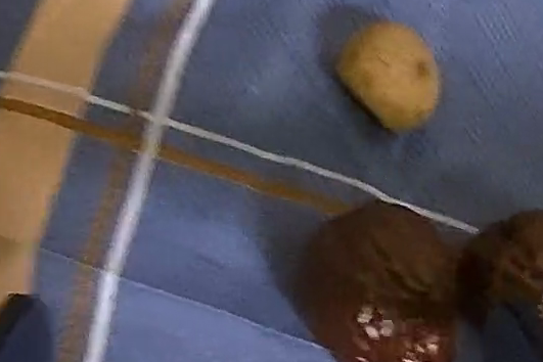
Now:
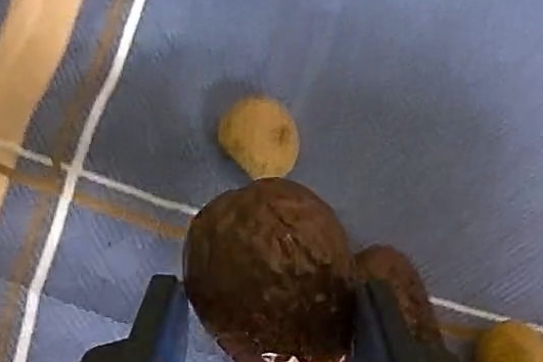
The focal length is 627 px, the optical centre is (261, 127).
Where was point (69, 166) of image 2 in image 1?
[150, 114]
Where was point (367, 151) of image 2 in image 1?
[514, 91]
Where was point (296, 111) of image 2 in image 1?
[432, 41]
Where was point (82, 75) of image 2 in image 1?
[163, 1]
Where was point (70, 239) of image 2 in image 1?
[155, 207]
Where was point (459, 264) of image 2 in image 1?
out of view
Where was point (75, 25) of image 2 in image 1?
out of view
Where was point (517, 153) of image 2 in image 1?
out of view
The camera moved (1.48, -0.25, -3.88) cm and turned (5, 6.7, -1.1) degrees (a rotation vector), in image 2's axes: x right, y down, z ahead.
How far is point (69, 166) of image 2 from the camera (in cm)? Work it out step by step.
Same point in image 1: (150, 114)
Lens distortion: too large to triangulate
Depth by eye ≈ 19.6 cm
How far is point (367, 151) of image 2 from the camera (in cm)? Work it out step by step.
Same point in image 1: (514, 91)
Lens distortion: too large to triangulate
Depth by eye ≈ 21.2 cm
